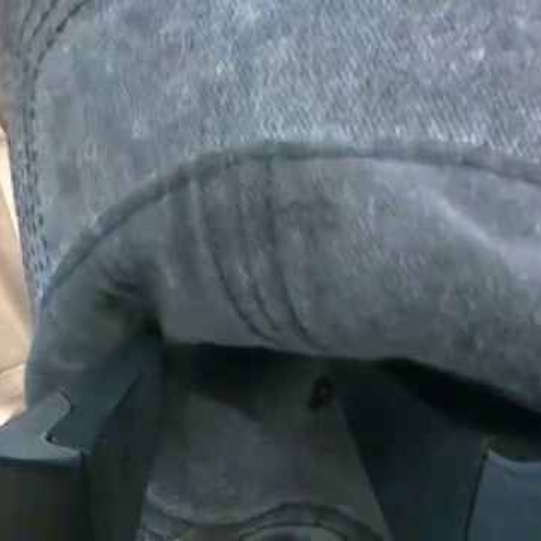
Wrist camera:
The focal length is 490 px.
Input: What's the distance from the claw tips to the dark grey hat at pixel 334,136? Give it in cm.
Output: Roughly 5.5 centimeters.
